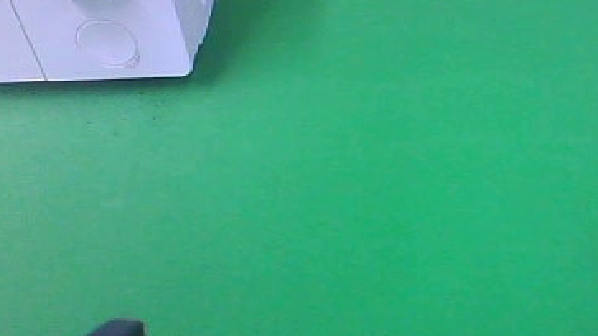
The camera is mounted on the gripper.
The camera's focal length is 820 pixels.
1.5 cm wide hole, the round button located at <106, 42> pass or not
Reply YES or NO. NO
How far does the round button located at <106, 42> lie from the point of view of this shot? 49 cm
